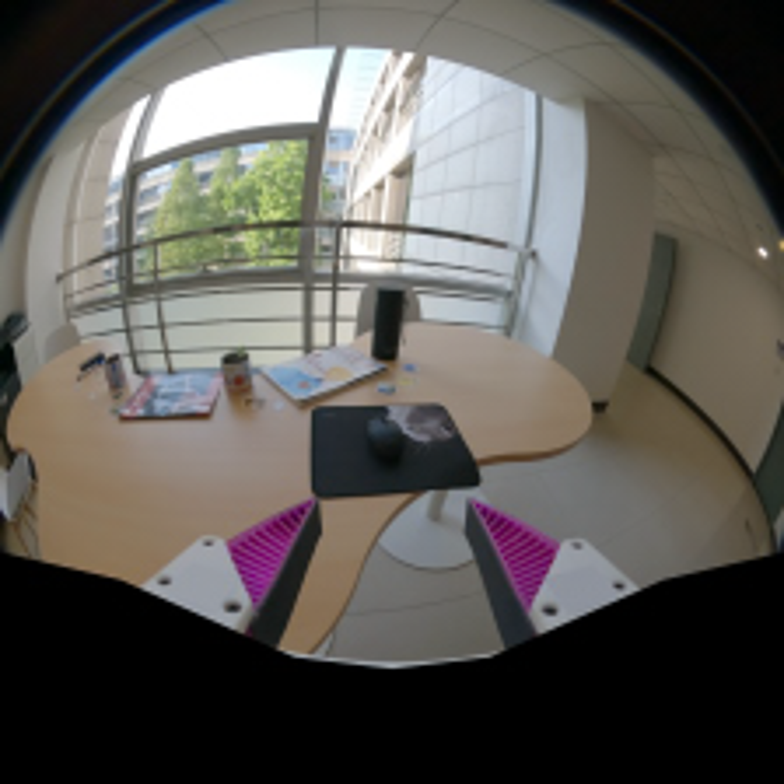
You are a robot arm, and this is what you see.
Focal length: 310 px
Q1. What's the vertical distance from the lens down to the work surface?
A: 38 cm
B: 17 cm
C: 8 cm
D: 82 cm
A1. A

